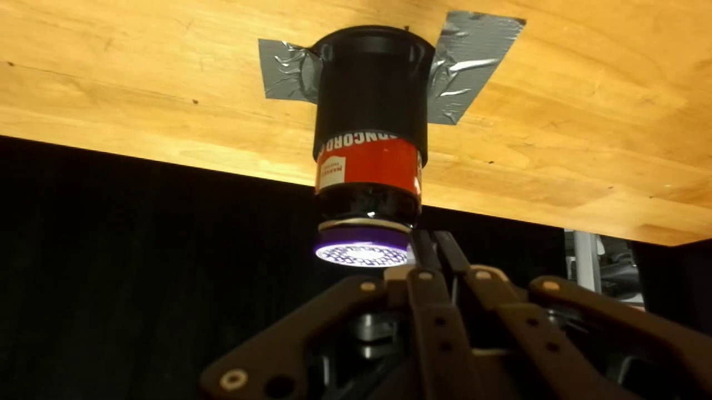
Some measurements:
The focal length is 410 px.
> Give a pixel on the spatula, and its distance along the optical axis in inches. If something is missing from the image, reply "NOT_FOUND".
NOT_FOUND
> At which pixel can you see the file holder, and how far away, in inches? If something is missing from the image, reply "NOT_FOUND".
NOT_FOUND
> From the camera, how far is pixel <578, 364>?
3.2 inches
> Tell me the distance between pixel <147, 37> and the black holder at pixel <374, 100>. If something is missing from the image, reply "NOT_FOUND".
6.6 inches
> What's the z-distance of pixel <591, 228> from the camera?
26.3 inches
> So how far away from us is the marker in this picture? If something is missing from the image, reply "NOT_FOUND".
NOT_FOUND
